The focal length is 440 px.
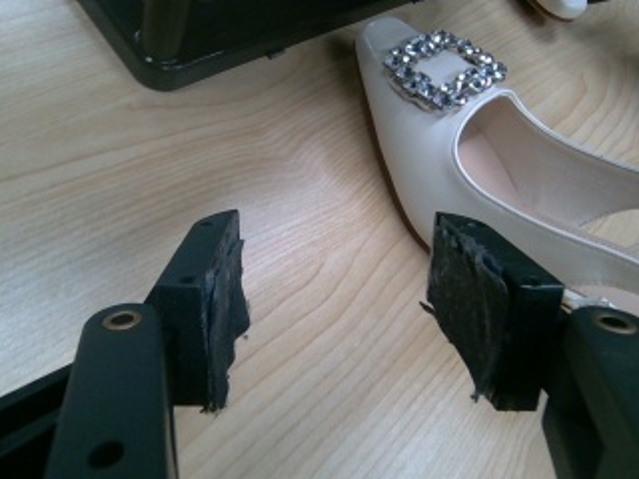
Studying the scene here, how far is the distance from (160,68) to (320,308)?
0.377ft

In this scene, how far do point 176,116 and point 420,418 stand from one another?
0.16 meters

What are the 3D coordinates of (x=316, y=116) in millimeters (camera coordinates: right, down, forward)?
(-2, -59, 210)

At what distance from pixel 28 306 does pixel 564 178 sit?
229 millimetres

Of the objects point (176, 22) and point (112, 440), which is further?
point (176, 22)

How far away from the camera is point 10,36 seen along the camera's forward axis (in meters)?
0.16

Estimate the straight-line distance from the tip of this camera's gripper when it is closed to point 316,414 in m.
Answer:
0.08

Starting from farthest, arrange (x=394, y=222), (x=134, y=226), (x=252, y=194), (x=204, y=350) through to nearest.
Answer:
1. (x=394, y=222)
2. (x=252, y=194)
3. (x=134, y=226)
4. (x=204, y=350)

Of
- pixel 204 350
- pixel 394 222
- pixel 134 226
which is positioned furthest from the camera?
pixel 394 222

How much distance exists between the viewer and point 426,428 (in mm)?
176

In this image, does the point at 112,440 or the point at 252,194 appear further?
the point at 252,194

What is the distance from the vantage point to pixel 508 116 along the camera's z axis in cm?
21.8

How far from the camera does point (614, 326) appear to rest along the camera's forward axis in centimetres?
7.2

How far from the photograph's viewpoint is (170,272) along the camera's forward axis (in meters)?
0.08

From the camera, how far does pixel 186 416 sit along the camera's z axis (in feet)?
0.46

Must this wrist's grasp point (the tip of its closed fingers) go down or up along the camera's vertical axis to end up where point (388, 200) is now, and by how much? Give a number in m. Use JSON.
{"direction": "up", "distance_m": 0.021}

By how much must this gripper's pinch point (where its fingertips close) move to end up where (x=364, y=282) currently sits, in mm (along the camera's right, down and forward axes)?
(16, 16, 76)

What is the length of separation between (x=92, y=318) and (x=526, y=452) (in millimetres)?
195

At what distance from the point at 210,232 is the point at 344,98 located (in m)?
0.15

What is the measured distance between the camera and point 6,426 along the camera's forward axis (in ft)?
0.20

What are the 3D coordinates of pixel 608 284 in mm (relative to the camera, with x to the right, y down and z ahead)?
(102, 16, 160)

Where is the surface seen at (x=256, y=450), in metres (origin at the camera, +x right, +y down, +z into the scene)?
(-0.021, 0.071, 0.145)

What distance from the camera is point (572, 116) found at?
31.5cm

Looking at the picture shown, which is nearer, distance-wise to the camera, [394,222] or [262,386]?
[262,386]

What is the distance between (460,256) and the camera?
0.09m

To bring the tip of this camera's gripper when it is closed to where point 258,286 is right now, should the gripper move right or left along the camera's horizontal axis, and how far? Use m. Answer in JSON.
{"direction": "left", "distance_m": 0.027}

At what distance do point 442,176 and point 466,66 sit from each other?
0.06 metres
